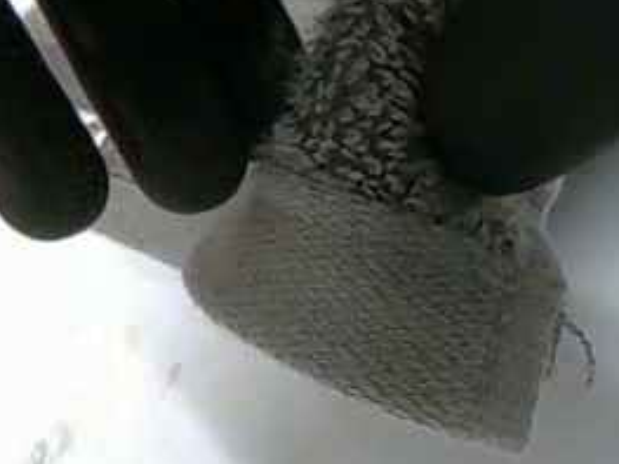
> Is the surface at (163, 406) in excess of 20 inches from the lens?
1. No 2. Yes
1
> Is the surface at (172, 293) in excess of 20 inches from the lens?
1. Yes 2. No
2
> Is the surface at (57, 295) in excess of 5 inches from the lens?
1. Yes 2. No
1
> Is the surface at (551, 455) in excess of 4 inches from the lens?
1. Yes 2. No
1
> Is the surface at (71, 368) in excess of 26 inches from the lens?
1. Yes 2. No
2
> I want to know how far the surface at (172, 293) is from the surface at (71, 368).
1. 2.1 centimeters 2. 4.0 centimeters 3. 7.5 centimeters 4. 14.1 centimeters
2
